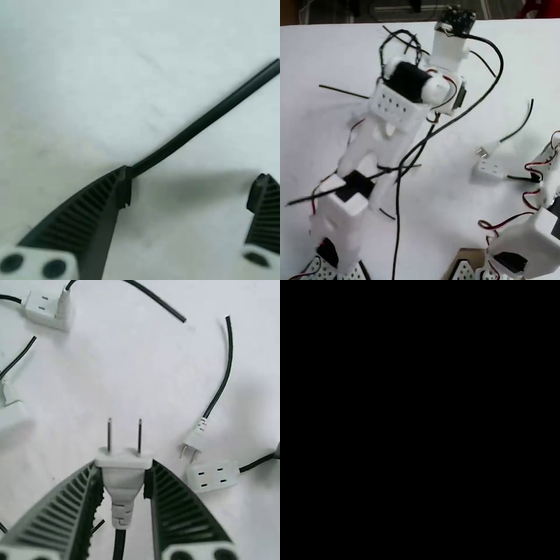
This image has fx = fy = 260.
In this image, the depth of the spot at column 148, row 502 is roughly 29 cm.
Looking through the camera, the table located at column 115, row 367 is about 31 cm away.
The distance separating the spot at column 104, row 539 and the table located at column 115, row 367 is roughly 19 cm.
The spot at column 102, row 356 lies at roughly 31 cm from the camera.
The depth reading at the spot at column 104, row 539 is 28 cm.
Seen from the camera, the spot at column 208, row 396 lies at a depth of 31 cm.
